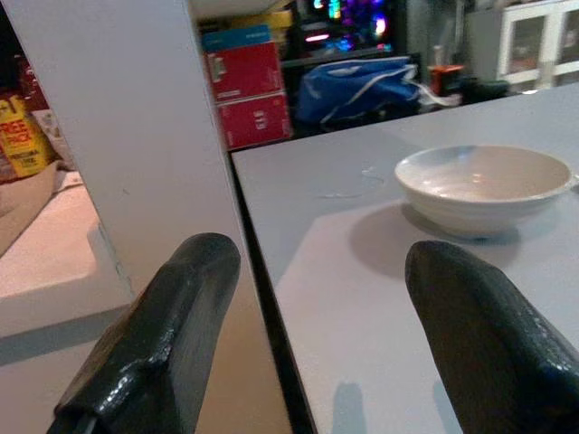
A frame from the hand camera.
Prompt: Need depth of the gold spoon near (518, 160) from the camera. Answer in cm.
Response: Not in frame

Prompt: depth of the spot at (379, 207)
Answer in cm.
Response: 44

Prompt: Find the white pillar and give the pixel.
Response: (118, 136)

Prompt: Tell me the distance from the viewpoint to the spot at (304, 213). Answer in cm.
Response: 45

